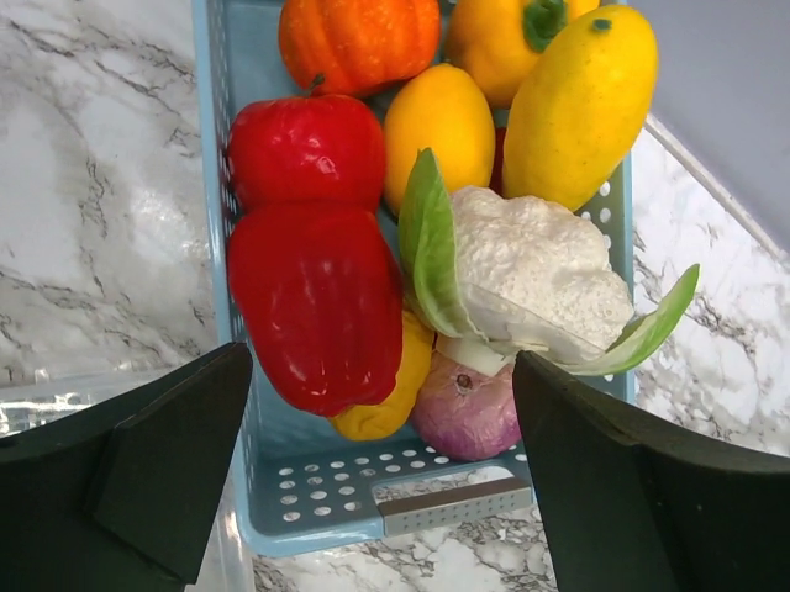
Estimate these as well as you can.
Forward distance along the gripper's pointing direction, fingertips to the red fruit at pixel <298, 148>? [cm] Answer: 10 centimeters
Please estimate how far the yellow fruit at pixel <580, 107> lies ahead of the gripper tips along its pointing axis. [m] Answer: 0.11 meters
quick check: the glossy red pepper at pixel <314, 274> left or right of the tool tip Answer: Left
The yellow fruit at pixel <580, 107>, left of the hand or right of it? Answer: Right
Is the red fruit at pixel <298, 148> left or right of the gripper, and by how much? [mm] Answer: Left: 37 millimeters
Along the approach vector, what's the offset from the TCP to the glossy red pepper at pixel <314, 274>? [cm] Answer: 5 centimeters
